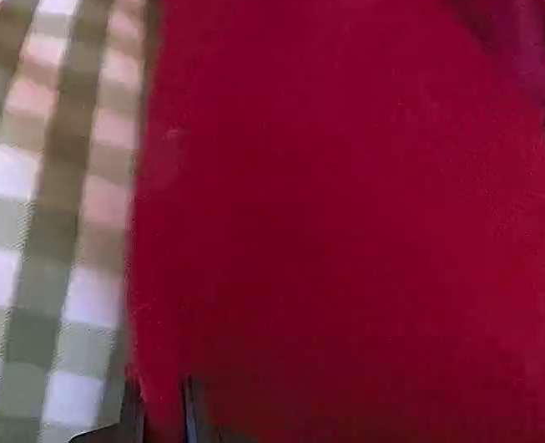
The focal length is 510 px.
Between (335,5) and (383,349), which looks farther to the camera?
(335,5)

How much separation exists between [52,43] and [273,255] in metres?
0.110

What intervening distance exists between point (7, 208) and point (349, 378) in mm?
118

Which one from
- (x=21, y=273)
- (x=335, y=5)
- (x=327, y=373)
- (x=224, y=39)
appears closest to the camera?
(x=21, y=273)

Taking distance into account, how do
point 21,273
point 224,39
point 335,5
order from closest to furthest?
point 21,273
point 224,39
point 335,5

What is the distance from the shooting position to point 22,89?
0.486 ft

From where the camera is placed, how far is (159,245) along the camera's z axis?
142mm

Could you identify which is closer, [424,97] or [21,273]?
[21,273]

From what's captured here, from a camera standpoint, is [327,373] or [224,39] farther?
[224,39]

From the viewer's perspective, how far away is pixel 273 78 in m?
0.217

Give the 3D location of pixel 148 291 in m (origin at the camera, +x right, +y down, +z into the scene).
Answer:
(-0.033, 0.019, 0.134)

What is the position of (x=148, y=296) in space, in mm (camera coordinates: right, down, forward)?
(-33, 20, 133)

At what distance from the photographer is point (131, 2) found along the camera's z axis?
208 millimetres

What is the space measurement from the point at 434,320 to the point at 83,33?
176 millimetres

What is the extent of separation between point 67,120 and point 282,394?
0.358 feet

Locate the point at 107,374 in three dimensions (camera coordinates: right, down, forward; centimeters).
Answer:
(-4.2, 4.0, 12.3)

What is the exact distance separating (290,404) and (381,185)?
0.357 feet

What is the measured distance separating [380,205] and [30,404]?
0.507ft

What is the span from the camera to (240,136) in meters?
0.187

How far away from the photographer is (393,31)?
0.302 meters

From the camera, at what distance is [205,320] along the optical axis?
0.463 ft

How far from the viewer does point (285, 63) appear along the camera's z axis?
0.228 meters

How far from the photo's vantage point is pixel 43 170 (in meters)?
0.138
